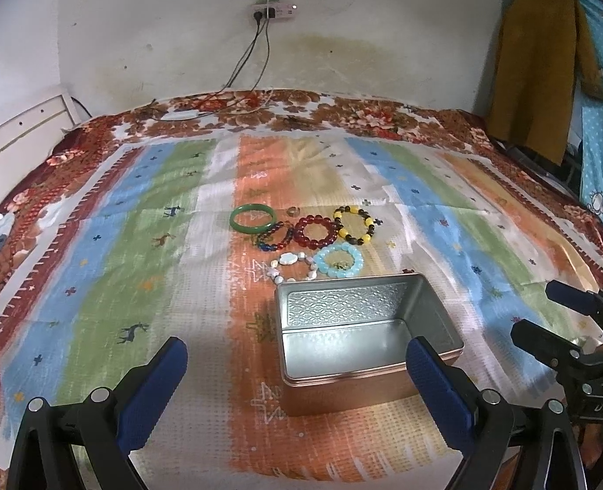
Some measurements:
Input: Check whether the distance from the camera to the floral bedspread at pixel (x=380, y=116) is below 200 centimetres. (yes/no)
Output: Yes.
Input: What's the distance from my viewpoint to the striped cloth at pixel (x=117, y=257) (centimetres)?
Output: I'd estimate 31.7 centimetres.
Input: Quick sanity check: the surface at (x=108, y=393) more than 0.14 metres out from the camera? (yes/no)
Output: No.
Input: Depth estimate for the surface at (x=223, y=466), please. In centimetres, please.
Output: Roughly 14.2 centimetres.
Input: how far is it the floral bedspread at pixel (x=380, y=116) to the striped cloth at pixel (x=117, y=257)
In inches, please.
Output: It's about 40.1 inches.
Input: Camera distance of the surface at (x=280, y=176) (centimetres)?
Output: The camera is 53.4 centimetres from the surface at (x=280, y=176).
